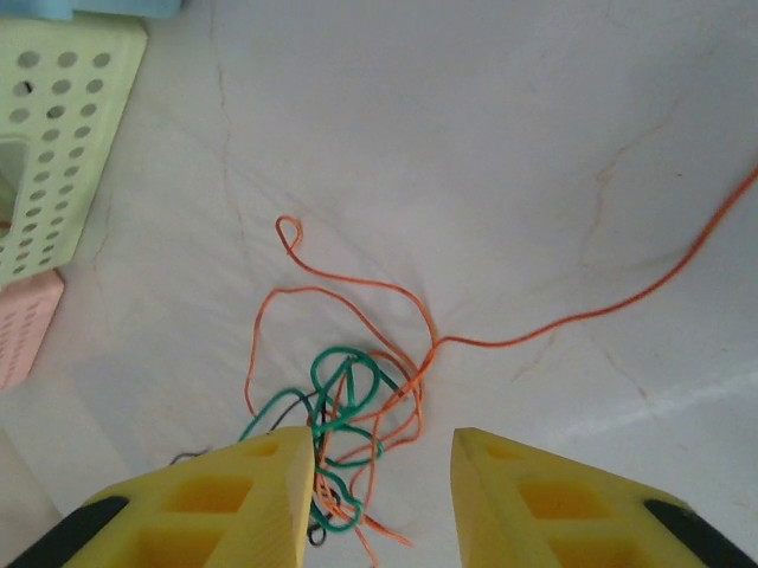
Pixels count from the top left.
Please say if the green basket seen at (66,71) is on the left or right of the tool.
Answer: left
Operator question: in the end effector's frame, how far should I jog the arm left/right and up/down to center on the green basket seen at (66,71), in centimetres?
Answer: left by 13.7, up by 6.5
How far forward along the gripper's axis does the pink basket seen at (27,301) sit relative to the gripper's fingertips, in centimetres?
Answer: 21.3
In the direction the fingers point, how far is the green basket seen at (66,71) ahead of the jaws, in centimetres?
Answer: 14.9
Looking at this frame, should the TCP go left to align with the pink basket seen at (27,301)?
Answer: yes
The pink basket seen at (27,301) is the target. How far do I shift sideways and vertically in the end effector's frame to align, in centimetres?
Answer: left by 24.9, down by 8.5
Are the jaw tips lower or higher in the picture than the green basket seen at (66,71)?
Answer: lower
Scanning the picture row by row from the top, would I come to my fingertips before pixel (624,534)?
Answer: yes
